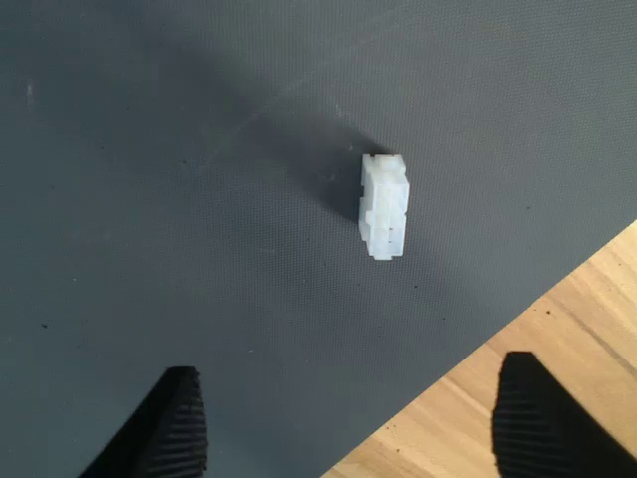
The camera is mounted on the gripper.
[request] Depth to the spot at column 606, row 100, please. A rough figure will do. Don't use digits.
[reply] eighteen centimetres
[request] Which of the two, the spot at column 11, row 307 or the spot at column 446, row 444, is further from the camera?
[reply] the spot at column 446, row 444
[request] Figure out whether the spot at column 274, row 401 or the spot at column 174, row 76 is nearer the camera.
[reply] the spot at column 174, row 76
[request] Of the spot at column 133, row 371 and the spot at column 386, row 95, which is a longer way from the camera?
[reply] the spot at column 133, row 371
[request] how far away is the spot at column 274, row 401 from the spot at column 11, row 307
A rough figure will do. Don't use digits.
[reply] ten centimetres
